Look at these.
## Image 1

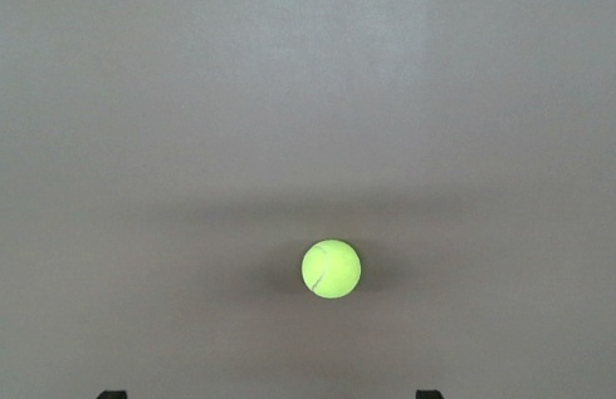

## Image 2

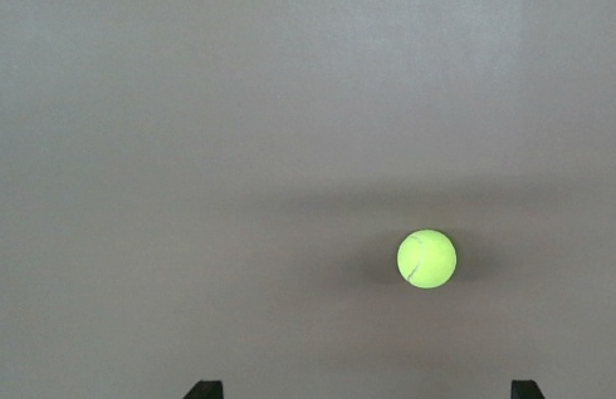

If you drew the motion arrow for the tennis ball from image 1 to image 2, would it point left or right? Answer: Right.
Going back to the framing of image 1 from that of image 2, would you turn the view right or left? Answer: Right.
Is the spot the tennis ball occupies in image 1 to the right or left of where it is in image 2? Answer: Left.
